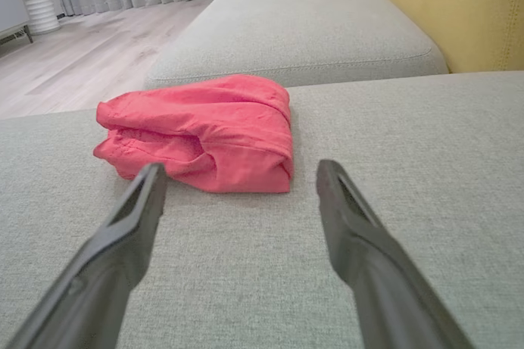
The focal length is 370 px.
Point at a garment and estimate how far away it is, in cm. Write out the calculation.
Location: (207, 127)
Opposite edges: (108, 133), (291, 133)
Apparent size = 291 − 108 = 183 px
True size ≈ 14.0 cm
Distance = focal length × true size / apparent size = 370 × 14.0 / 183 = 28.3 cm
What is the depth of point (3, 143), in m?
0.421
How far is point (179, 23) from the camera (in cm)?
272.0
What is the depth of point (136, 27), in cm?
284.5
